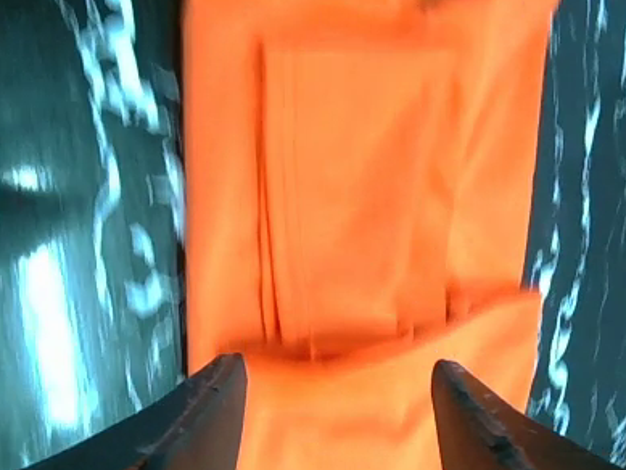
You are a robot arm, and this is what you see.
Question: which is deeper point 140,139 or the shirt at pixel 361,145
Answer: shirt at pixel 361,145

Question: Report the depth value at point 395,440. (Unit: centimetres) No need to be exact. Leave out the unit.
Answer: 33

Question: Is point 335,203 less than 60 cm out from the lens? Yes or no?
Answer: Yes

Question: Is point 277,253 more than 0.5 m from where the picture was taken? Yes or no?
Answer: No

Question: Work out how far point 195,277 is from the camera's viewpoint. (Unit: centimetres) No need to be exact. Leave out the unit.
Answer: 26

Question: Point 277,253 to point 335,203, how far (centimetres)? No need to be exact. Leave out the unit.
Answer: 4

